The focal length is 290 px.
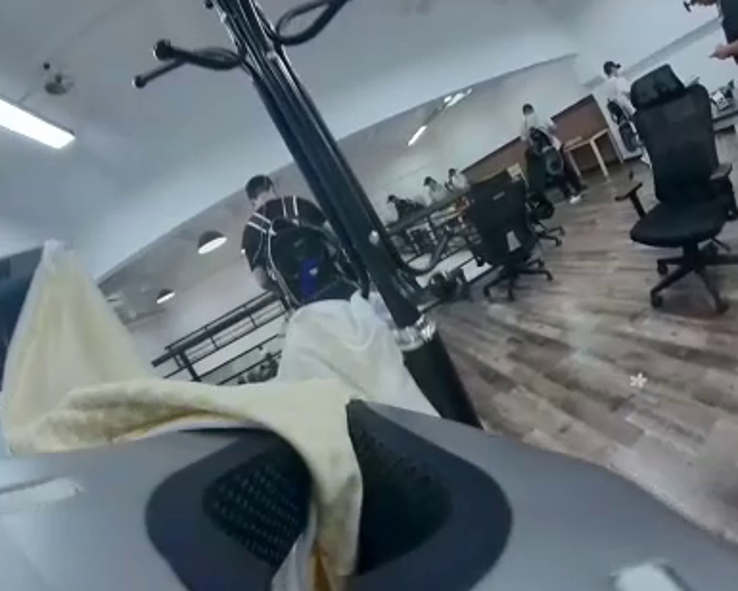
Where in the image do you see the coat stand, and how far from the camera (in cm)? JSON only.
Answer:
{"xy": [288, 104], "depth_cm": 27.2}

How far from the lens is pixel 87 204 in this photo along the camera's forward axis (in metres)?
2.190

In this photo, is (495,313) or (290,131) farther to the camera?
(495,313)

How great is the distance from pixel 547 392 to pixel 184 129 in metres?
3.637

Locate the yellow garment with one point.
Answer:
(334, 484)

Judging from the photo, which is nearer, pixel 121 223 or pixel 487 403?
pixel 487 403

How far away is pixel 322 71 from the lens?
2568mm

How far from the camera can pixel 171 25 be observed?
5.084ft

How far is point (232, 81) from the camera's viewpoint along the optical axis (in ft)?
7.558

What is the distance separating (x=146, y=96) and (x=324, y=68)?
6.432 feet

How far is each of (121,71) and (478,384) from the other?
3.934 meters

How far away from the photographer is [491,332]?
2.120 meters

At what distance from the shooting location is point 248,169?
259.1cm

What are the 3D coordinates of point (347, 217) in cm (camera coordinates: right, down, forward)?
(-2.2, -8.4, 30.4)

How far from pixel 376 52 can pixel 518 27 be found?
2329 mm

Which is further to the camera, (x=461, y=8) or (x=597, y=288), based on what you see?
(x=461, y=8)

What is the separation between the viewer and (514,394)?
4.731ft

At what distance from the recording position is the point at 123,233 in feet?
7.920

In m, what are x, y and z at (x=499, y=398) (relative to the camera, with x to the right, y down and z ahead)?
(0.696, 0.555, 1.478)
